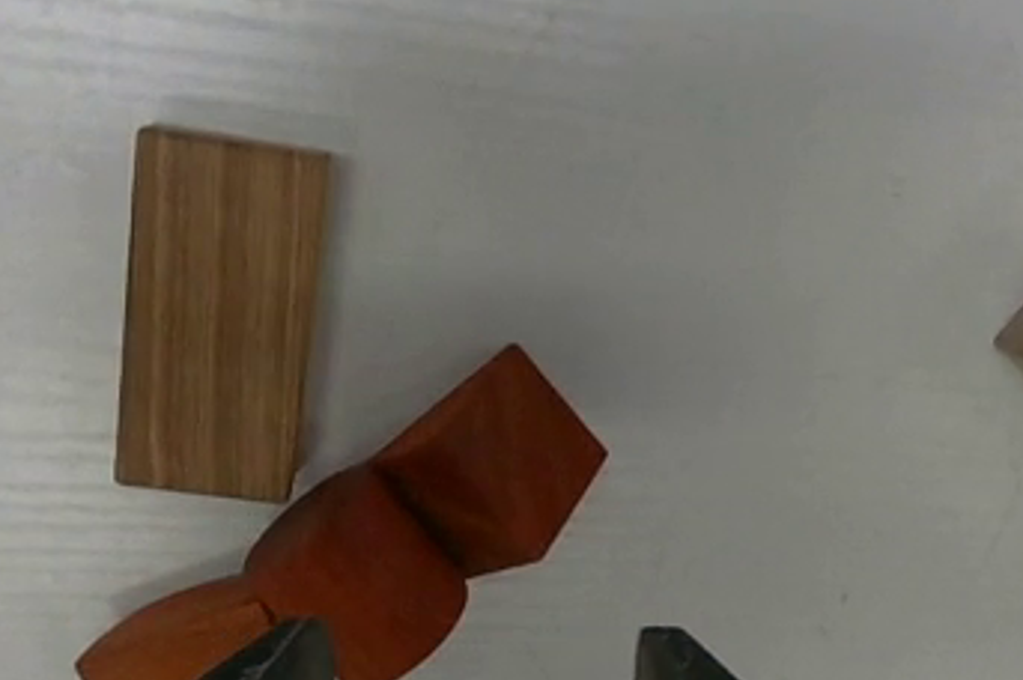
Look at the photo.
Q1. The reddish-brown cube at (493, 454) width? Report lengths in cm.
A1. about 4cm

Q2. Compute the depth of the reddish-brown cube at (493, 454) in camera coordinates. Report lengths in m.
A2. about 0.20m

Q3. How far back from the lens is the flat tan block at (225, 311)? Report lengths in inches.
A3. about 7in

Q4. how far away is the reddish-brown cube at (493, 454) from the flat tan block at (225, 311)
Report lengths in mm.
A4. about 50mm

